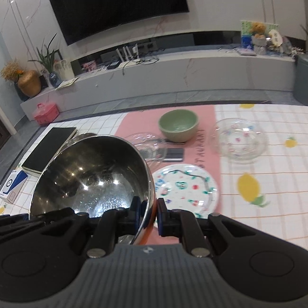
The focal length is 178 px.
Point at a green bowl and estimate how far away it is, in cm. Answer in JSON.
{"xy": [179, 125], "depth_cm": 45.3}
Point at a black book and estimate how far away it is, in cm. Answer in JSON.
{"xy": [50, 146], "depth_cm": 54.5}
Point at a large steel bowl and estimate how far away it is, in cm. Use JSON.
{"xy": [95, 170], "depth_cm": 17.3}
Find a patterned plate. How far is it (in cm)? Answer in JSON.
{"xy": [185, 187], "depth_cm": 33.9}
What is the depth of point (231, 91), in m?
1.300
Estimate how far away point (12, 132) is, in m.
1.982
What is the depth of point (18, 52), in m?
1.488
